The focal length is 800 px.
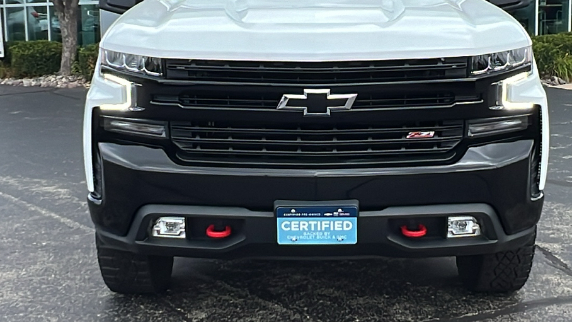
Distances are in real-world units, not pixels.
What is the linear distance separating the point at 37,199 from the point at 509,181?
3867mm

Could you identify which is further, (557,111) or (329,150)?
(557,111)

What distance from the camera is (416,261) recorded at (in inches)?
174

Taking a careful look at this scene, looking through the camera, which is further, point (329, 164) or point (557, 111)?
point (557, 111)

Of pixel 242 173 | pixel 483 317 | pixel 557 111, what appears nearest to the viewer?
pixel 242 173

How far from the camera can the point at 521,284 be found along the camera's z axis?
12.5 ft

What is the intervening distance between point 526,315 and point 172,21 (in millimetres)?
2054

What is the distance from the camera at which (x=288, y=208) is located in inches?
122

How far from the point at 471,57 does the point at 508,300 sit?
4.40 ft

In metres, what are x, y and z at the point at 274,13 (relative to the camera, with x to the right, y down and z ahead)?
(-0.05, -0.64, 3.46)

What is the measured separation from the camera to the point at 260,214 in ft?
10.2

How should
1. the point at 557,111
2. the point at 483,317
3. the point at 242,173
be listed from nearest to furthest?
the point at 242,173 < the point at 483,317 < the point at 557,111

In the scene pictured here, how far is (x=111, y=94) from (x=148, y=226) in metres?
0.55

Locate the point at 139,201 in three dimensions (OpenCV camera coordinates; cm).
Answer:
(-57, 16, 317)

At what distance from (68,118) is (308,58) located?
7262mm

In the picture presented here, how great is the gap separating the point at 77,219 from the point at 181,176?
2.46 metres

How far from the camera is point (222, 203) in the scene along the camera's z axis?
10.3 feet

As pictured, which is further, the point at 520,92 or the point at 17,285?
the point at 17,285

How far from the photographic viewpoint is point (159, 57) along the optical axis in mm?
3128

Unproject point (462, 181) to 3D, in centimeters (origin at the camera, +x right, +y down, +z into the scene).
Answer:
(68, 8, 309)

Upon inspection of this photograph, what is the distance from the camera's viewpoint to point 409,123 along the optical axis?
10.3 feet

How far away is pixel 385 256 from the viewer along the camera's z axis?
3236 millimetres

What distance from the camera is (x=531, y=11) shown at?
1706 centimetres
